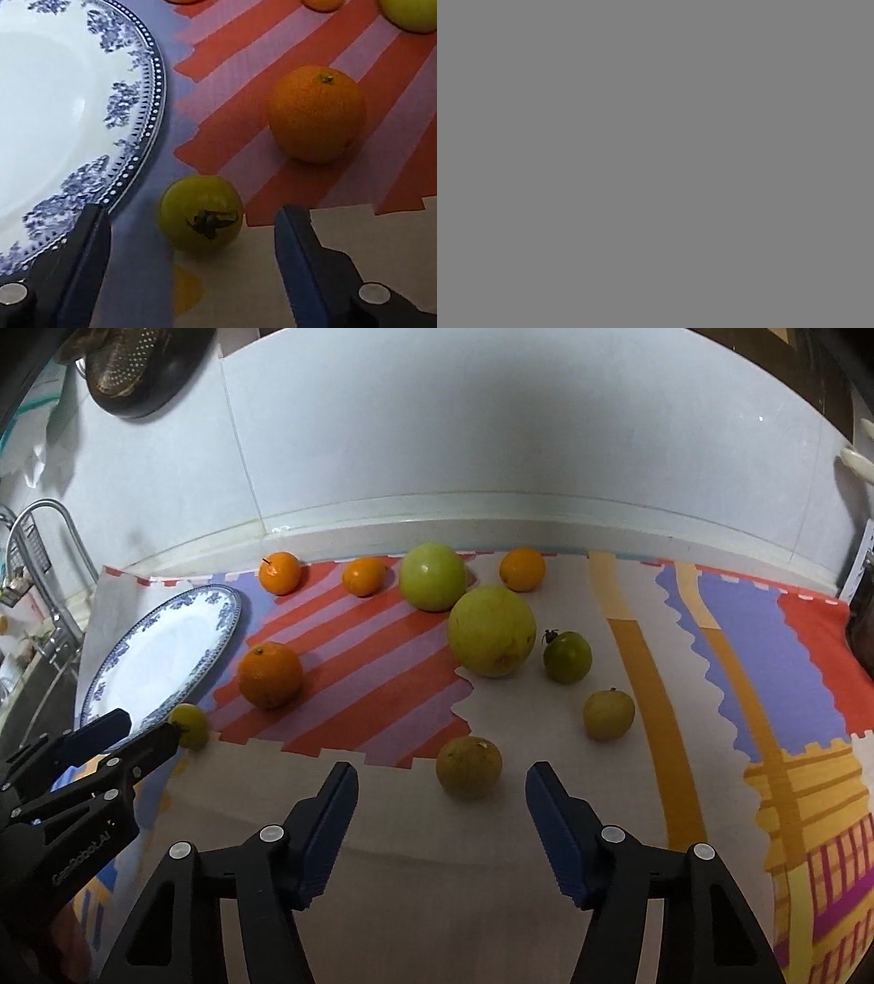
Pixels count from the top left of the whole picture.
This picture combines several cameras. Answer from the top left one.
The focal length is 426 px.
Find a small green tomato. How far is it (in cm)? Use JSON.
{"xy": [200, 213], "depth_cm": 13.8}
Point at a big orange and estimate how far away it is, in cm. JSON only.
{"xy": [316, 112], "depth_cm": 16.1}
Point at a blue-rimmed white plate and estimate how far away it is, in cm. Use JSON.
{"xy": [127, 22], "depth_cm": 23.3}
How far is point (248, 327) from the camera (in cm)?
13.2
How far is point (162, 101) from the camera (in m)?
0.189
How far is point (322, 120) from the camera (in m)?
0.160
